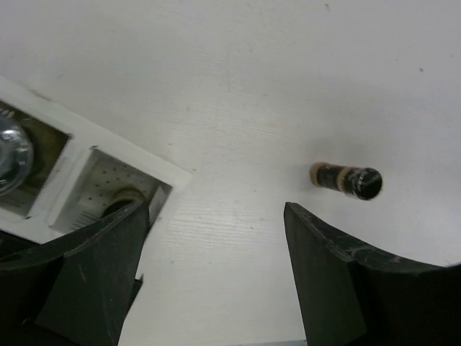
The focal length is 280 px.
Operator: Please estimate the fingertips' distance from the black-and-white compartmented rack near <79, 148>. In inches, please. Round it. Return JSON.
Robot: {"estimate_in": 6}
